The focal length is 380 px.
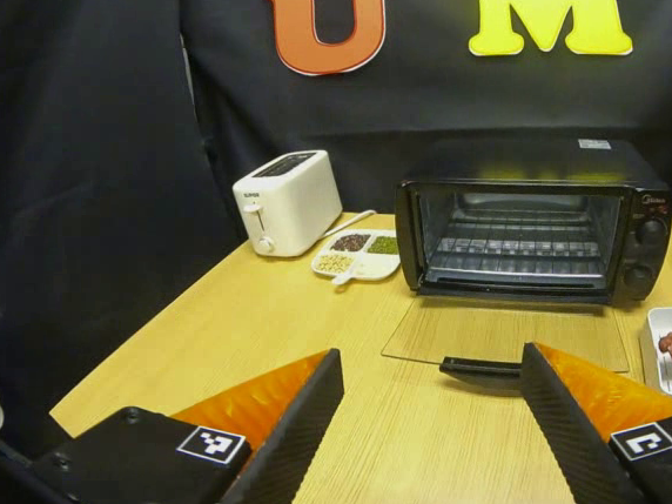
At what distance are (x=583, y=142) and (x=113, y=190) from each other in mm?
916

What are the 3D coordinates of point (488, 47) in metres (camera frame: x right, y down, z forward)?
(0.268, -0.435, 0.562)

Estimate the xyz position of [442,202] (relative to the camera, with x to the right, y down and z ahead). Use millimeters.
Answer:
(154, -81, 527)

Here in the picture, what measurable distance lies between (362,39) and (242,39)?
282mm

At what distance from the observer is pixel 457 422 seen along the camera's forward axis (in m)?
0.33

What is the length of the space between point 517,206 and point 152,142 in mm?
787

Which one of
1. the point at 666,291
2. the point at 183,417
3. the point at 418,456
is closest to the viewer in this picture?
the point at 183,417

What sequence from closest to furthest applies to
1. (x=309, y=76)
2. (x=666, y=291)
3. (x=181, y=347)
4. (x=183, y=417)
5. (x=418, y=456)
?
(x=183, y=417), (x=418, y=456), (x=666, y=291), (x=181, y=347), (x=309, y=76)

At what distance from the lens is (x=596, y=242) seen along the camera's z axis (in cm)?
44.0

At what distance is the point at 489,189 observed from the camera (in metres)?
0.38

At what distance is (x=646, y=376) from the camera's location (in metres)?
0.28

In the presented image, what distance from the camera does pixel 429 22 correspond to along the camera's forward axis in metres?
0.58

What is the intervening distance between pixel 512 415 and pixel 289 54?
824 mm

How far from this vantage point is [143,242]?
0.81 meters

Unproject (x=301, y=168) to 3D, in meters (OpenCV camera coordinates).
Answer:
(-0.065, -0.165, 0.654)

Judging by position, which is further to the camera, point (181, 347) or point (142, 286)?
point (142, 286)

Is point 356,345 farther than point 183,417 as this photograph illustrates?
Yes

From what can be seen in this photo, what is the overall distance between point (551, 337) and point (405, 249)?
0.22 metres

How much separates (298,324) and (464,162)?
0.34 metres

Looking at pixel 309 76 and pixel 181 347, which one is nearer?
pixel 181 347

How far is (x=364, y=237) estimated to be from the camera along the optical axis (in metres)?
0.66

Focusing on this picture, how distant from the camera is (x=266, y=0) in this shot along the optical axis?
658 millimetres

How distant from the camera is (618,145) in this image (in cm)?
42.0
